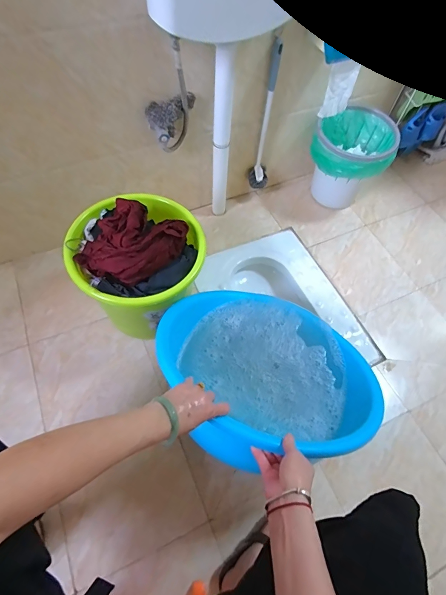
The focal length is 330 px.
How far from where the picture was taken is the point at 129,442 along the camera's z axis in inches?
15.60

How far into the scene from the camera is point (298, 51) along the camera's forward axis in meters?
0.915

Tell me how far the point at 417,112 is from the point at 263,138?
1.930 ft

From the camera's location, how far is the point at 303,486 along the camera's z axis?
42.4cm

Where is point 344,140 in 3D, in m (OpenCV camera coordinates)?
(0.437, -0.566, 1.202)

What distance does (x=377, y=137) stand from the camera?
45.41 inches

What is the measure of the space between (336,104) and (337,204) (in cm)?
36.9

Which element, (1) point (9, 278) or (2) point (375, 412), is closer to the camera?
(2) point (375, 412)

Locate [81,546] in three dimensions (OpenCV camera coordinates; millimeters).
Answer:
(-309, 541, 724)

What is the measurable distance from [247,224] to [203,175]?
229 millimetres

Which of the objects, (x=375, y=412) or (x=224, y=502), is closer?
(x=375, y=412)

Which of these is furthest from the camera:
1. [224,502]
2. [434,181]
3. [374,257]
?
[434,181]

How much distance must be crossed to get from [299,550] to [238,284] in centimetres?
83.8

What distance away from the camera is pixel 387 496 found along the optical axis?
46.8 centimetres

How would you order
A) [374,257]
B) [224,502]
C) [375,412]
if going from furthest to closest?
[374,257] > [224,502] > [375,412]

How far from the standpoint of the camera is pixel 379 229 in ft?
4.043

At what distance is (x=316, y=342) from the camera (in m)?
0.862

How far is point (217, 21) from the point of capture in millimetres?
689

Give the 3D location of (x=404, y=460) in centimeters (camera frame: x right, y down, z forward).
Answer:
(46.1, 41.4, 84.5)

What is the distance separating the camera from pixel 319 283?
1.110 metres

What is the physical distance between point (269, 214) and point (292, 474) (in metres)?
0.985

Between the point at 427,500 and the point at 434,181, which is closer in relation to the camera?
the point at 427,500

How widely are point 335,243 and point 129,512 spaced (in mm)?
1023
